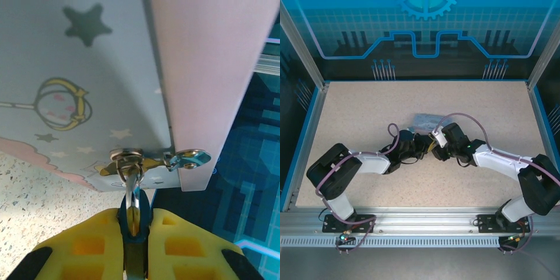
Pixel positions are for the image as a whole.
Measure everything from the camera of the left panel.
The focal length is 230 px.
Input: Estimate depth: the clasp at 182,158.
Output: 0.077m.
Input: From this vantage point, how far off is the spot at 134,112?
Output: 0.055m.
Input: Depth estimate for the padlock at 132,201, please.
Output: 0.072m.
Input: depth of the spot at 19,213
Output: 0.161m.
Input: Identify the one closer to the camera: the spot at 69,194 or the spot at 9,251.
Output: The spot at 9,251.
Input: The spot at 189,165 — depth?
Output: 0.081m.
